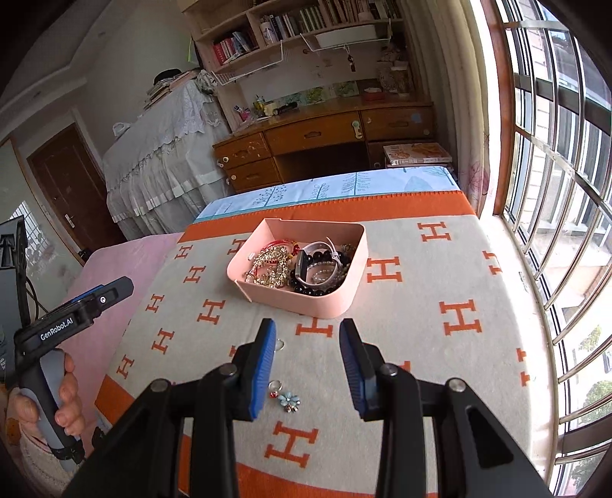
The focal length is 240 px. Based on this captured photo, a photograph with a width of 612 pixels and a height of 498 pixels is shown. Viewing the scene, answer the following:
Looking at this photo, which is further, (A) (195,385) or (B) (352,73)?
(B) (352,73)

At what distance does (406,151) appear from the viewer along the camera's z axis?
761mm

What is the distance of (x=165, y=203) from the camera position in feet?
4.627

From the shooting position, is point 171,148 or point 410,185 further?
point 171,148

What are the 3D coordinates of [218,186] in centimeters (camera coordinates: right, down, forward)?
(-56.8, -49.7, 137.1)

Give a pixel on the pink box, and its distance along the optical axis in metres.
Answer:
[306,268], 0.321 metres

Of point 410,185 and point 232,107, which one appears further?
point 232,107

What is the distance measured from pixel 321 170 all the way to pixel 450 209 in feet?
3.915

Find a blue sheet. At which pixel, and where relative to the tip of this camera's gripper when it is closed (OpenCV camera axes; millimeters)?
(344, 186), offset (82, -206, 358)

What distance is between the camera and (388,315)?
0.831 feet

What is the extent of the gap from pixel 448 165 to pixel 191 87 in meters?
1.473

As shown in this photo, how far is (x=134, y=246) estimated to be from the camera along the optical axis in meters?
0.997

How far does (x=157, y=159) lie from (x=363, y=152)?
1.344 metres

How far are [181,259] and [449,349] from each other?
529mm

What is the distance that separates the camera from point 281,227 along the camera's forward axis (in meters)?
0.380

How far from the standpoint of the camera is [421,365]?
0.200m

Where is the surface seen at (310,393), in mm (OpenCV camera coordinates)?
(4, 134, 216)

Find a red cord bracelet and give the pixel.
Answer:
(279, 243)

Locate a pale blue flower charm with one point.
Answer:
[290,400]

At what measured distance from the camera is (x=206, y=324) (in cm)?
32.4

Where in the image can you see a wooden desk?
[325, 134]

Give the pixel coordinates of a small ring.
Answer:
(274, 386)

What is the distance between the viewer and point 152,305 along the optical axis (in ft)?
1.316
